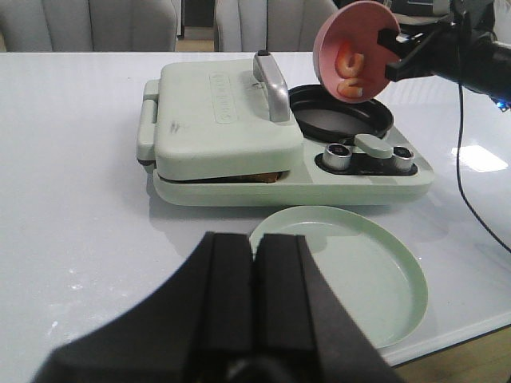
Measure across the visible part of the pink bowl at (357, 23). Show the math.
True span ≈ 10.9 cm
Edge pixels: (313, 51), (390, 51)
Span in the image = 390 - 313 = 77 px
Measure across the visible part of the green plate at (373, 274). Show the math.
True span ≈ 17.5 cm
Edge pixels: (282, 210), (421, 320)
Span in the image = sqrt((421 - 282)^2 + (320 - 210)^2) = 177 px
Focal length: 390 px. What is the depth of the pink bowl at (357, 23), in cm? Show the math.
Distance from the camera = focal length * true span / span in the image = 390 * 10.9 / 77 = 55.2 cm
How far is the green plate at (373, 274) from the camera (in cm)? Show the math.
Distance from the camera = focal length * true span / span in the image = 390 * 17.5 / 177 = 38.6 cm
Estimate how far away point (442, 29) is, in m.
0.465
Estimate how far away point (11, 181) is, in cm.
47.6
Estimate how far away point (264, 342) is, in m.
0.071
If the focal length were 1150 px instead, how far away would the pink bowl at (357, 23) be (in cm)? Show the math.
Distance from the camera = focal length * true span / span in the image = 1150 * 10.9 / 77 = 162.8 cm
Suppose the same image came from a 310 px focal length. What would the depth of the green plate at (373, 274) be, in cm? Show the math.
Distance from the camera = focal length * true span / span in the image = 310 * 17.5 / 177 = 30.6 cm
